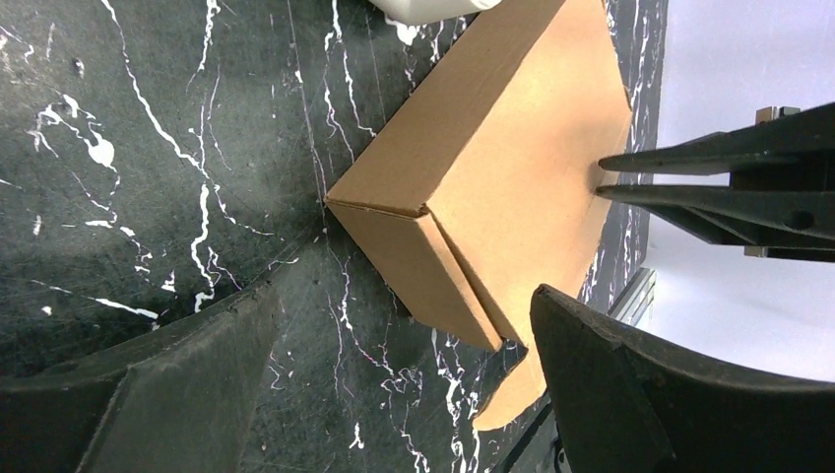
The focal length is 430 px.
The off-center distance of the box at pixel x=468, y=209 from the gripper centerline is 2.3 centimetres right.
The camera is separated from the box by 15.3 centimetres.
